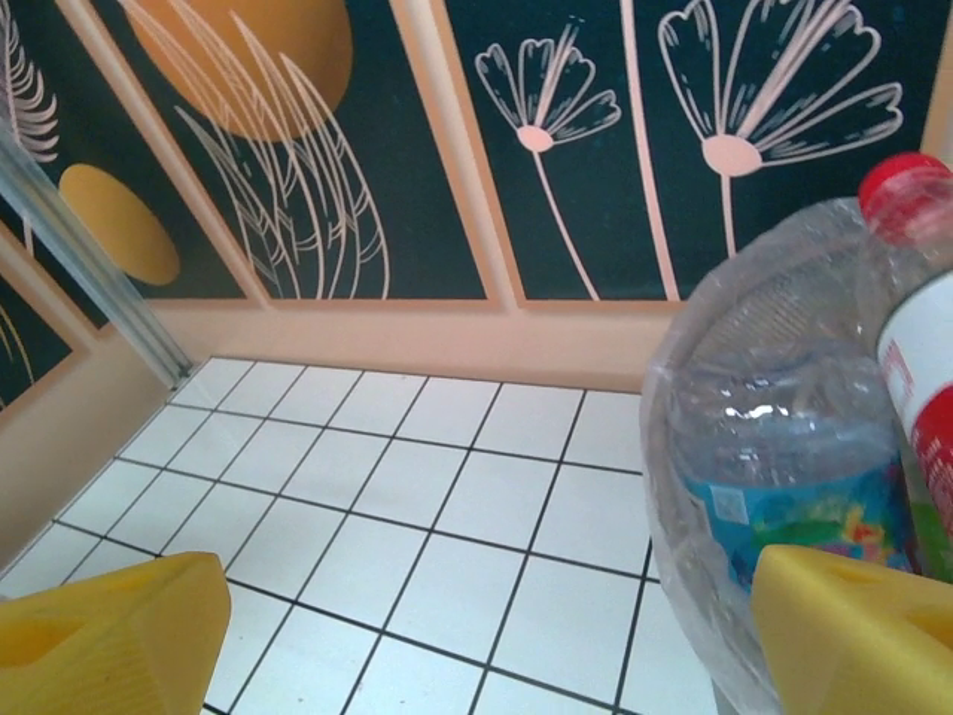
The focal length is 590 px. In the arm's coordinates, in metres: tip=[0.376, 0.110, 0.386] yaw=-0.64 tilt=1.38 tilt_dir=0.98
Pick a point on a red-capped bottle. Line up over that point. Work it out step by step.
Red-capped bottle: at (901, 186)
Where the gripper would land: below the picture
Error right in the picture ≈ 0.161 m
Error up in the picture ≈ 0.175 m
Picture right, in the arm's axes = (cos(yaw), sin(yaw)) = (cos(-0.64), sin(-0.64)) = (0.802, -0.597)
Picture up, in the arm's axes = (-sin(yaw), cos(yaw)) = (0.597, 0.802)
Move = error right × picture right + error up × picture up = 0.161 × (0.802, -0.597) + 0.175 × (0.597, 0.802) = (0.234, 0.044) m
New position = tip + move = (0.376, 0.110) + (0.234, 0.044) = (0.610, 0.154) m
Length of the move = √(0.234² + 0.044²) = 0.238 m
Already lined up (within 0.02 m)? 0.238 ≥ 0.02, so no
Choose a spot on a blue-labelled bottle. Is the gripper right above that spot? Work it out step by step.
Blue-labelled bottle: at (775, 507)
Where the gripper would land: below the picture
Error right in the picture ≈ 0.074 m
Error up in the picture ≈ 0.069 m
Picture right, in the arm's axes = (cos(yaw), sin(yaw)) = (cos(-0.64), sin(-0.64)) = (0.802, -0.597)
Picture up, in the arm's axes = (-sin(yaw), cos(yaw)) = (0.597, 0.802)
Move = error right × picture right + error up × picture up = 0.074 × (0.802, -0.597) + 0.069 × (0.597, 0.802) = (0.101, 0.011) m
New position = tip + move = (0.376, 0.110) + (0.101, 0.011) = (0.477, 0.121) m
Length of the move = √(0.101² + 0.011²) = 0.102 m
Lined up (within 0.02 m)? 0.102 ≥ 0.02, so no
